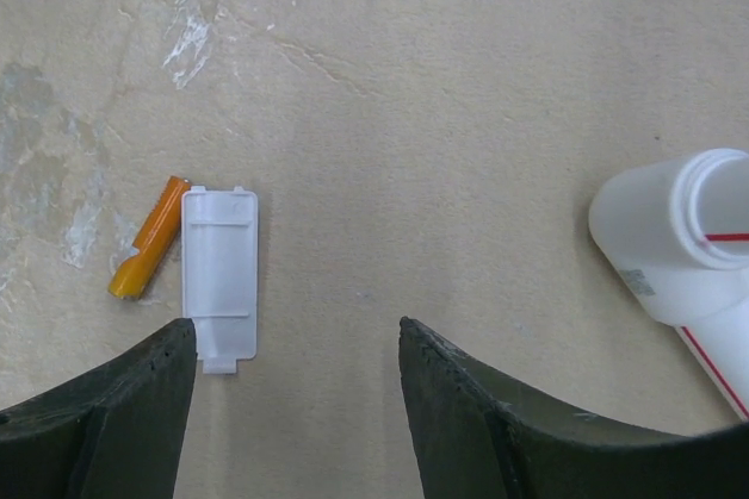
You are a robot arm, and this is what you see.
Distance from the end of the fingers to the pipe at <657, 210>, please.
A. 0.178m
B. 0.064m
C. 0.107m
C.
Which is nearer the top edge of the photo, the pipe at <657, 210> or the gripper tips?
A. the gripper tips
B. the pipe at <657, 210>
B.
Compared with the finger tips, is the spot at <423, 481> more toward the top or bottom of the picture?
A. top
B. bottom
B.
